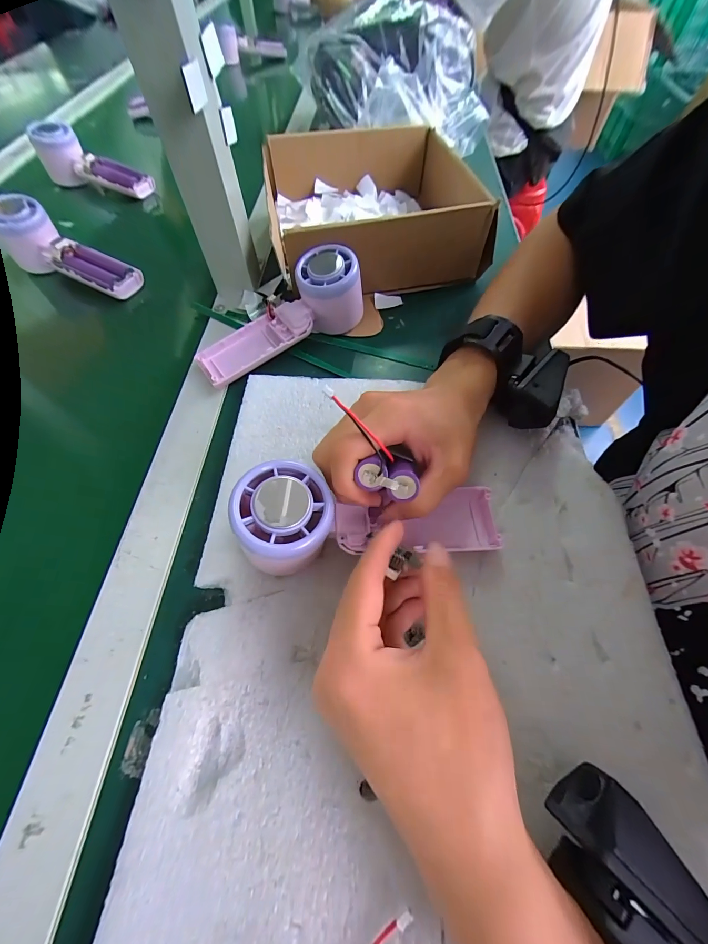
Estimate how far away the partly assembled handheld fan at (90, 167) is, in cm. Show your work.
Edges: (27, 127), (143, 200)
Physical span ≈ 19.0 cm
Span in pixels = √((143 - 27)² + (200 - 127)²) = 137 px
Focal length ≈ 350 px
Depth = focal length × physical span / span in pixels = 350 × 19.0 / 137 = 48.5 cm
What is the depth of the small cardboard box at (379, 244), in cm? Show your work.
Edges: (268, 211), (499, 211)
Physical span ≈ 25.8 cm
Span in pixels = 499 - 268 = 231 px
Depth = focal length × physical span / span in pixels = 350 × 25.8 / 231 = 39.1 cm
